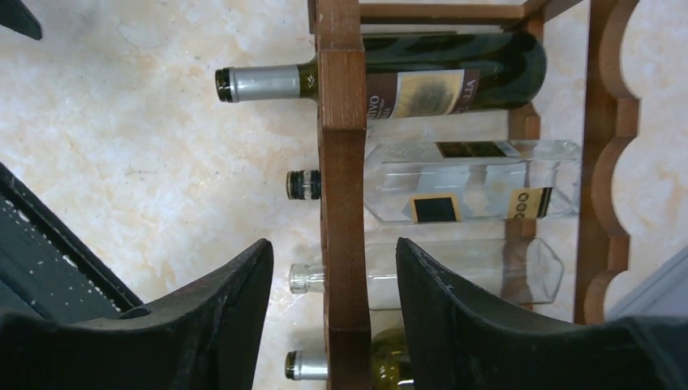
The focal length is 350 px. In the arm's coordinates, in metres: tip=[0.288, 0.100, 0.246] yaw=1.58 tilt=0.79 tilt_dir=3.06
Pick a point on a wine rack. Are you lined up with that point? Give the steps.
Wine rack: at (339, 203)
Where the gripper would land if it went straight down: (334, 245)
Error right in the picture: about 0.000 m
Error up in the picture: about 0.019 m
Picture right, in the arm's axes = (cos(yaw), sin(yaw)) = (cos(1.58), sin(1.58)) = (-0.009, 1.000)
Picture up, in the arm's axes = (-sin(yaw), cos(yaw)) = (-1.000, -0.009)
Move = error right * picture right + error up * picture up = 0.000 * (-0.009, 1.000) + 0.019 * (-1.000, -0.009) = (-0.019, 0.000) m
New position = tip + move = (0.288, 0.100) + (-0.019, 0.000) = (0.269, 0.100) m
Length of the move = sqrt((-0.019)^2 + 0.000^2) = 0.019 m
Lined up (within 0.02 m)? 0.019 < 0.02, so yes
